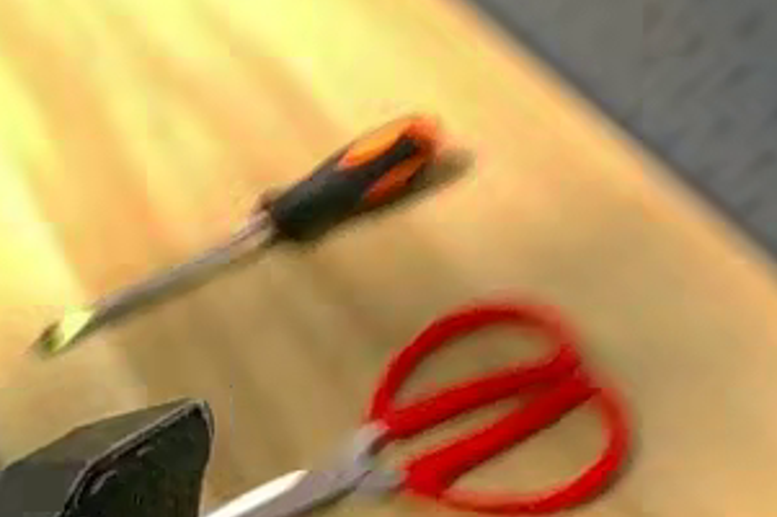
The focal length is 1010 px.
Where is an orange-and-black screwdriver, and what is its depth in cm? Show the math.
Location: (378, 166)
Edges: (40, 338), (439, 138)
Size in pixels = sqrt((439 - 40)^2 + (338 - 138)^2) = 446 px
Actual size ≈ 19.1 cm
Depth = focal length * actual size / size in pixels = 1010 * 19.1 / 446 = 43.3 cm
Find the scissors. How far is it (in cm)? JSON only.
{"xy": [538, 391], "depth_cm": 37.9}
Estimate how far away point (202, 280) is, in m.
0.42
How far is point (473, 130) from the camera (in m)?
0.47
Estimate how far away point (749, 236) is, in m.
0.45
